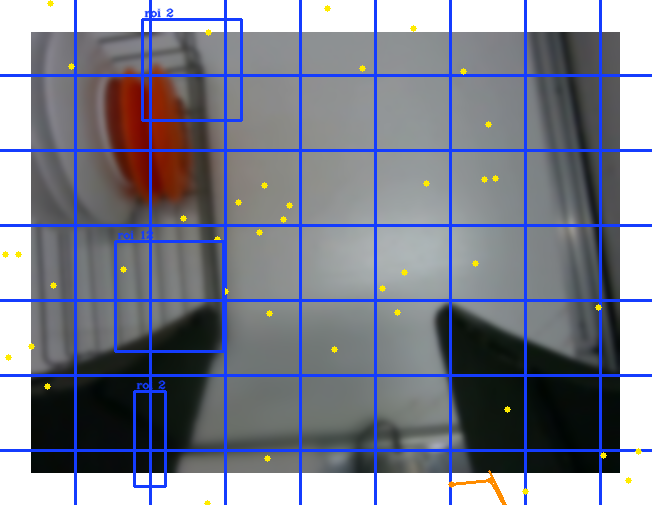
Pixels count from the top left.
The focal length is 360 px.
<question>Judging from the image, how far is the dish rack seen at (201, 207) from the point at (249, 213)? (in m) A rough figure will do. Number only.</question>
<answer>0.06</answer>
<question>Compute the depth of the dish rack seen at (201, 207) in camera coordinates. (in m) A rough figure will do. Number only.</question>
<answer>0.47</answer>
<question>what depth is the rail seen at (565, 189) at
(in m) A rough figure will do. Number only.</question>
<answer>0.45</answer>
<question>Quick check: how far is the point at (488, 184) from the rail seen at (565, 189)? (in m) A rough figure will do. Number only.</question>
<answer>0.09</answer>
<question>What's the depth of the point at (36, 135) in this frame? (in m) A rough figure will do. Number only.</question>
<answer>0.29</answer>
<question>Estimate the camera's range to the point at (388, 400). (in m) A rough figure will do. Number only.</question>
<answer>0.44</answer>
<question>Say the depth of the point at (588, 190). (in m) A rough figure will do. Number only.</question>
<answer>0.46</answer>
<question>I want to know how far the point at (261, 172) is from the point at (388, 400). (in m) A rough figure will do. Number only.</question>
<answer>0.33</answer>
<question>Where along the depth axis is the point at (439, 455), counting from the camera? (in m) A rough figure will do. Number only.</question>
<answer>0.42</answer>
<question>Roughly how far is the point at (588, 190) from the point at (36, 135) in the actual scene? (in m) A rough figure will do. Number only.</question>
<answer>0.59</answer>
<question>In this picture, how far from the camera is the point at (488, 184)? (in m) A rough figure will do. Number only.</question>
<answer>0.45</answer>
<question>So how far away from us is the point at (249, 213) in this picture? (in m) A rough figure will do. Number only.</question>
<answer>0.47</answer>
